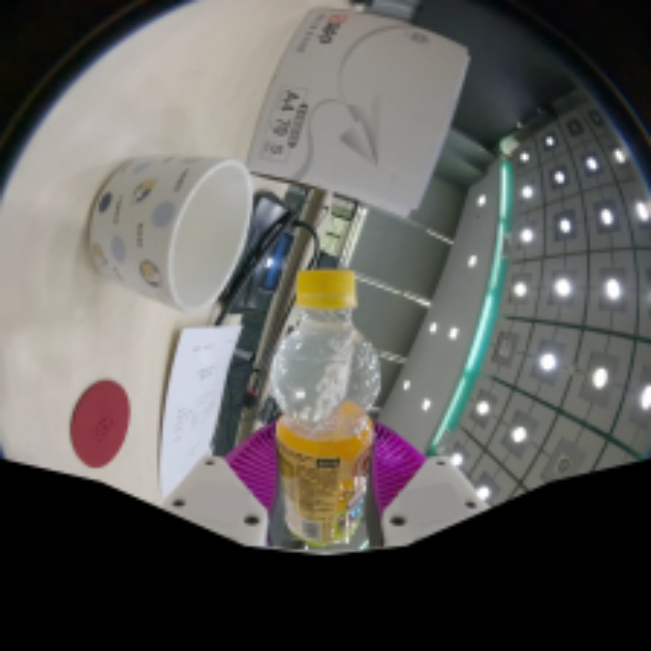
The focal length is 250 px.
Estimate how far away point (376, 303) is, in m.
5.068
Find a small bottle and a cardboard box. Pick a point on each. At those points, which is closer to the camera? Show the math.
Small bottle: pixel (324, 376), depth: about 9.9 cm
Cardboard box: pixel (350, 126), depth: about 22.3 cm
Comparison: 9.9 < 22.3
Closer: small bottle
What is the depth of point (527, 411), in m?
1.697
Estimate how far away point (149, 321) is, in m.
0.198
